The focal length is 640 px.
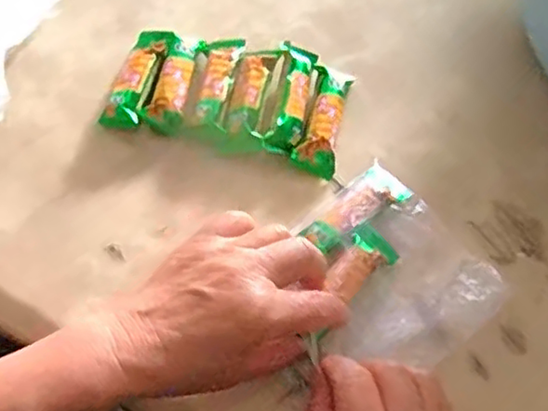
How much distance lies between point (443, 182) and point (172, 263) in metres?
0.201

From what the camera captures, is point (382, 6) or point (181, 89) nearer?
point (181, 89)

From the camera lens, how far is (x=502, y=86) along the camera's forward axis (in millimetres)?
485

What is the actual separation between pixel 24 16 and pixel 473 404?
0.411 m

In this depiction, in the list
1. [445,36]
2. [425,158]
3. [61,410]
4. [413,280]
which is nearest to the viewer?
[61,410]

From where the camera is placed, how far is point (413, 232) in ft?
1.402

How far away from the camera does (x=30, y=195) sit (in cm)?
44.4

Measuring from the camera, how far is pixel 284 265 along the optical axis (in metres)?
0.351

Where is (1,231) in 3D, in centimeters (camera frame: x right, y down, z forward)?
(-18.6, 1.7, 43.5)

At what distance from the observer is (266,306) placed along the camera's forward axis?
1.091ft

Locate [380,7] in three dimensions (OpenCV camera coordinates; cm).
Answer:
(8.7, -16.1, 52.0)

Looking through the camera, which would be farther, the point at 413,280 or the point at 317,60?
the point at 317,60

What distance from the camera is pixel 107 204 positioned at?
0.443 meters

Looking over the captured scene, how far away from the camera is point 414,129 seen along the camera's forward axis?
468 mm

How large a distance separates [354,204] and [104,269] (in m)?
0.171

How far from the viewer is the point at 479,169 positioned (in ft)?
1.477

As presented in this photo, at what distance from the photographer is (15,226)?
1.429 ft

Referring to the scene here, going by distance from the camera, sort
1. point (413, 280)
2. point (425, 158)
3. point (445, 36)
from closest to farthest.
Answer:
1. point (413, 280)
2. point (425, 158)
3. point (445, 36)

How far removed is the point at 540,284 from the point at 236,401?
0.681 ft

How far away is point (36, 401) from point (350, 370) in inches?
6.21

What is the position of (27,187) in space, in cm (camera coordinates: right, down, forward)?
(-17.2, -1.3, 44.6)

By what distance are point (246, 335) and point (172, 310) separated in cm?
4.1

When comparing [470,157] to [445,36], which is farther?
[445,36]
